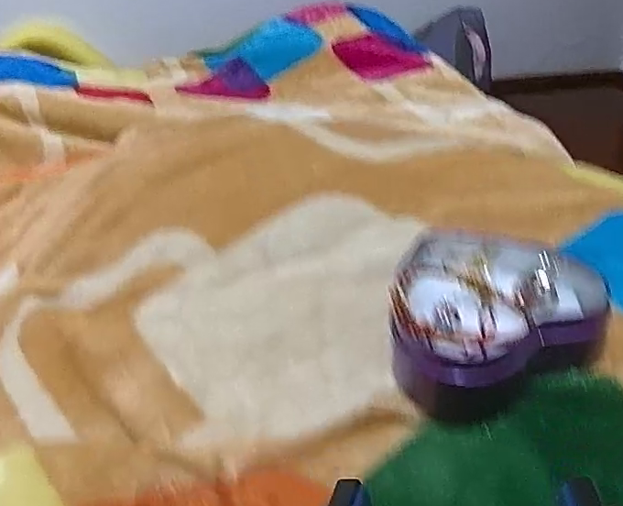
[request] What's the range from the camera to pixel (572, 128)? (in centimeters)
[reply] Measured from the camera, pixel (572, 128) is 172 centimeters away.
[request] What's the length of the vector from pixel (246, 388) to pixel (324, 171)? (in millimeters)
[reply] From pixel (246, 388) to pixel (324, 171) it is 165 millimeters.
